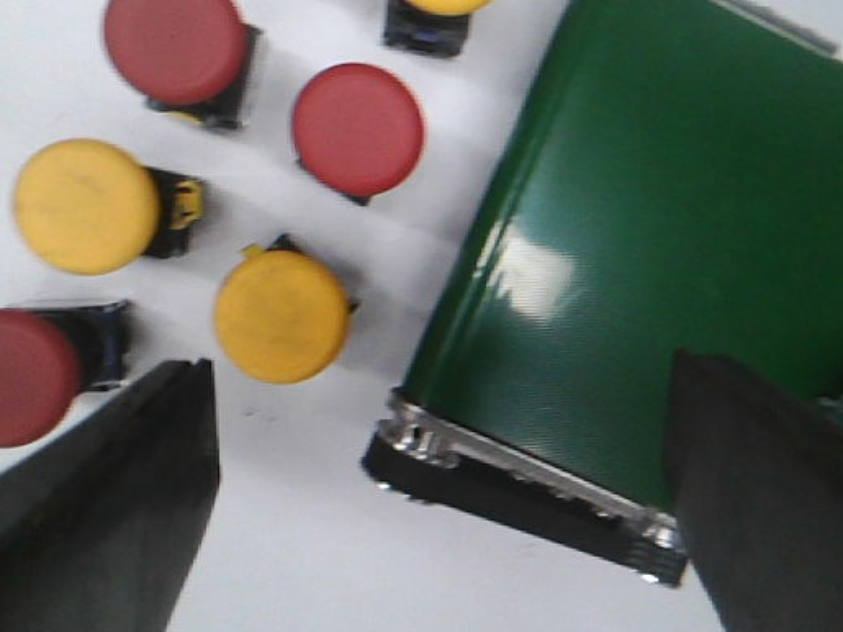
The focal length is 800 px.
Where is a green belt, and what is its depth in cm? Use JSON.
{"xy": [688, 215], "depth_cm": 24.5}
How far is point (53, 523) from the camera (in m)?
0.071
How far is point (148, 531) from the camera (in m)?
0.090
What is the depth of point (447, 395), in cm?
23.8
